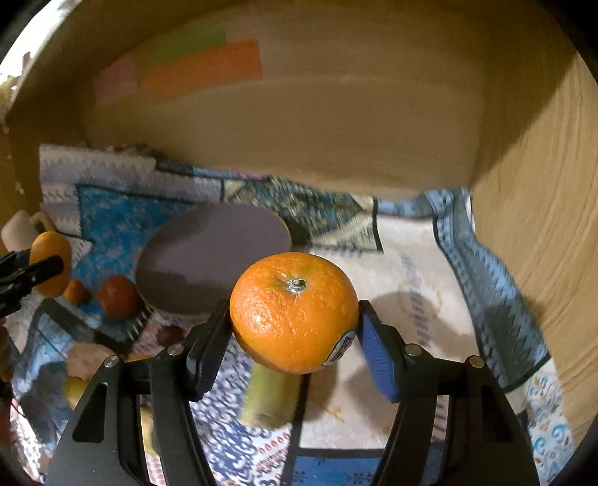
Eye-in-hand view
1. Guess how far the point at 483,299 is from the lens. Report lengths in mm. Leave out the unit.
197
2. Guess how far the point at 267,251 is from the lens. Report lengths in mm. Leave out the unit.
266
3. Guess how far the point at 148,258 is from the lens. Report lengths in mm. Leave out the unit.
257
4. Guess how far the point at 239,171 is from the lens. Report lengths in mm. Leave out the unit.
351
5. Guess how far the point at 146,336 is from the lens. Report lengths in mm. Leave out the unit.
189
